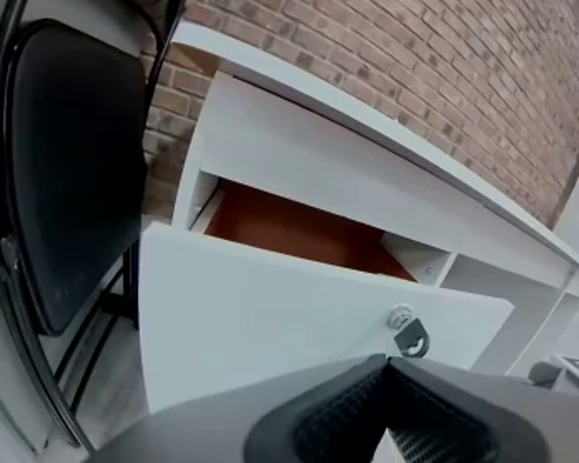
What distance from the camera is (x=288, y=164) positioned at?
0.737 ft

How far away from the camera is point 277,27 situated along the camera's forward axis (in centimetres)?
62.3

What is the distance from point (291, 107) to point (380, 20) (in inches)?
28.94

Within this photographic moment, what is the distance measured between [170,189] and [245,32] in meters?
0.48

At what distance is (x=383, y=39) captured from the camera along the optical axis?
647 mm

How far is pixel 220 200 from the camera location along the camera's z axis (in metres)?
0.37

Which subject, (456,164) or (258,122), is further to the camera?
(258,122)

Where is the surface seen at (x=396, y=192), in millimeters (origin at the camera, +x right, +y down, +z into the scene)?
(108, -42, 242)

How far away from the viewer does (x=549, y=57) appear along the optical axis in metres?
0.65

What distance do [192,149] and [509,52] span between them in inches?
49.92

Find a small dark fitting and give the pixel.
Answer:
(410, 333)

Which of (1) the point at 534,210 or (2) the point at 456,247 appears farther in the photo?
(1) the point at 534,210

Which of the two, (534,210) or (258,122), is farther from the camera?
(534,210)

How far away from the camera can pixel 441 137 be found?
2.618 ft

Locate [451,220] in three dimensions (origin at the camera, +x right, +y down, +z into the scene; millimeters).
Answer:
(196, -15, 264)

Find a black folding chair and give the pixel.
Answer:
(72, 179)

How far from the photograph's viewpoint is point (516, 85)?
2.348 feet

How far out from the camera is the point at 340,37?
64.3 cm

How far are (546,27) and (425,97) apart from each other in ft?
2.93
